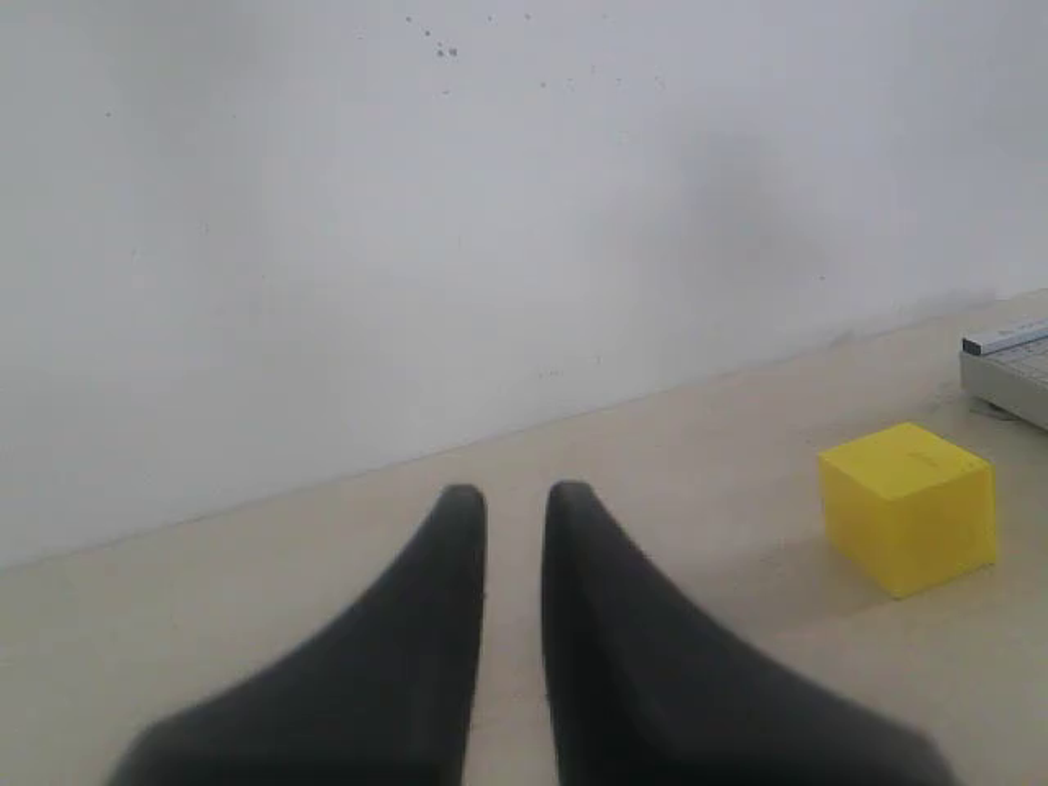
Grasp planning: width of the cube?
[A] 14.3 inches [B] 9.0 inches [C] 3.6 inches [D] 5.7 inches
[C]
Give the depth of the cube relative to the camera.
[A] 9.0 inches [B] 15.9 inches
[B]
